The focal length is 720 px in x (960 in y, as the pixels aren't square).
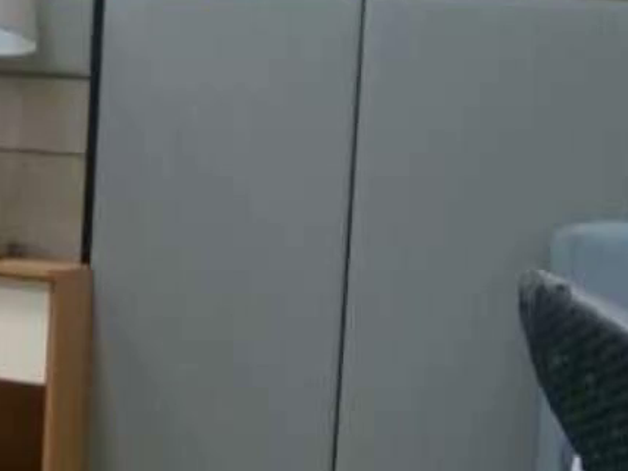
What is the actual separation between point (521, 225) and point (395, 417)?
37.5 cm

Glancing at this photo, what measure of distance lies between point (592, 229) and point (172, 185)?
2.542 feet

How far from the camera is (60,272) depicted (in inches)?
47.05

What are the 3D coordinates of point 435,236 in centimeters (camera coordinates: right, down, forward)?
(23.0, 0.6, 151.2)

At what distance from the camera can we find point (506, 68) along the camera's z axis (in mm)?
1525

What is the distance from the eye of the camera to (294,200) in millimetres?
1493

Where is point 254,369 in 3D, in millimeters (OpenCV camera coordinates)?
(-127, 210, 1489)

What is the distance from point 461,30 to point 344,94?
0.24 metres

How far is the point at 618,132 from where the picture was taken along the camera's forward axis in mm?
1536

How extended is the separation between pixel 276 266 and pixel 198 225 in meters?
0.17

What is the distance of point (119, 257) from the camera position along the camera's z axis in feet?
4.81

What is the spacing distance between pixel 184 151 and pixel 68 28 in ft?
1.04

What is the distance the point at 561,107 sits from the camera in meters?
1.53

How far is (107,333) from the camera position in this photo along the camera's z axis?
146.6 centimetres

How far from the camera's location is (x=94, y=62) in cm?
146.9

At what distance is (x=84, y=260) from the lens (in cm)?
145.6

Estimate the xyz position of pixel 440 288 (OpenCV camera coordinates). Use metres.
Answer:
(0.243, 0.083, 1.512)

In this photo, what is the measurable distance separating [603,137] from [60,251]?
3.577 ft
